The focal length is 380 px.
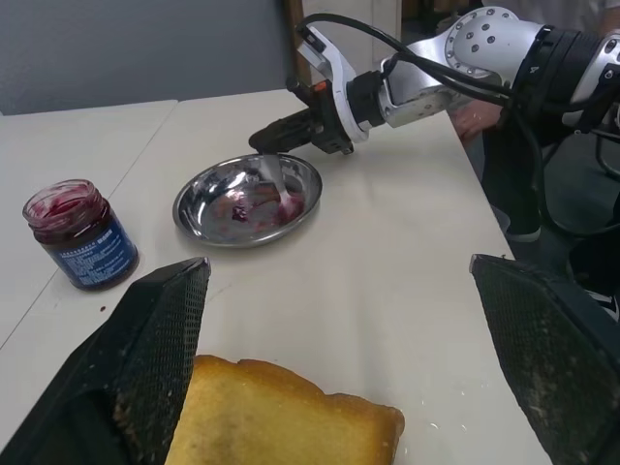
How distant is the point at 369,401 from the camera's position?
8.02 inches

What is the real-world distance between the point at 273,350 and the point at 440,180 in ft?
0.760

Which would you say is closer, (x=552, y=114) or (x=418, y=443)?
(x=418, y=443)

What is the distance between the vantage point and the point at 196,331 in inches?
3.57

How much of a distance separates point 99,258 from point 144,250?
0.054 meters

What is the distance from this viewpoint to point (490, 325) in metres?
0.093

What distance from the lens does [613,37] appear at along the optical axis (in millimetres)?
255

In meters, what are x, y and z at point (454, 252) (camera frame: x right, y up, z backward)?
(0.116, -0.012, -0.303)

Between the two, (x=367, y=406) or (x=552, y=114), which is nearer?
(x=367, y=406)

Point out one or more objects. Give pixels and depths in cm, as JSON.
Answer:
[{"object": "round steel dish", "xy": [246, 198], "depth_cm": 38.2}]

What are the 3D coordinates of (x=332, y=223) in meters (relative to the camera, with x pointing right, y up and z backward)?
(0.022, 0.012, -0.346)

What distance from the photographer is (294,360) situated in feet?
0.820

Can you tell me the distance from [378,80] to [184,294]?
30.0cm

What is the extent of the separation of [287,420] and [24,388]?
7.38 inches

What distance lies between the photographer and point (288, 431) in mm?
198

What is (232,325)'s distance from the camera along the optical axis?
0.906ft

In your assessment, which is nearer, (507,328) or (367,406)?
(507,328)

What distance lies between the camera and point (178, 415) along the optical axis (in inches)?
3.05
